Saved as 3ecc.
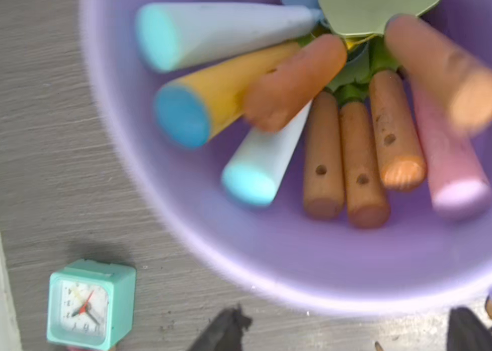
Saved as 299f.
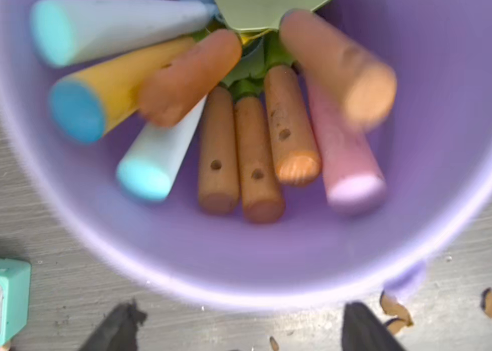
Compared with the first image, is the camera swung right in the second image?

Yes

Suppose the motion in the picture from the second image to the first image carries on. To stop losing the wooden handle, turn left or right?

Right

